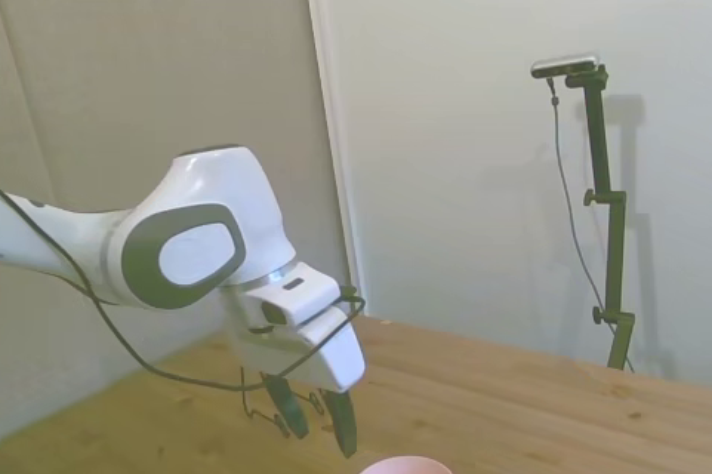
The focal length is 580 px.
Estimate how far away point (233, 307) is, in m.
0.581
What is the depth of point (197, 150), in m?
0.544
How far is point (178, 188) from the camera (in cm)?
51.9
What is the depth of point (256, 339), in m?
0.638
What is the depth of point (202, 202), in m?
0.519
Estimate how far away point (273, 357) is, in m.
0.625
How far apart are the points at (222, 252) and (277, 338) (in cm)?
13.3
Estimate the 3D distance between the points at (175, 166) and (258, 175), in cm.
7.6
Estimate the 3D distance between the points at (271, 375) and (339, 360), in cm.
14.7
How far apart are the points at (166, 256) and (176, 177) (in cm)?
8.5
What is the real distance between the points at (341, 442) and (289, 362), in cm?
10.2
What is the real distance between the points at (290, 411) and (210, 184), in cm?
29.3
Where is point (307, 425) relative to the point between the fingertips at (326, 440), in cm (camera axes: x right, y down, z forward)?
-2.6, -0.7, 3.1
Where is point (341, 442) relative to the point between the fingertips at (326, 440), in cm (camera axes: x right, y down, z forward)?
2.0, -1.5, -4.7
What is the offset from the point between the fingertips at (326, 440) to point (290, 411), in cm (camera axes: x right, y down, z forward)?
-4.3, -2.9, 1.6
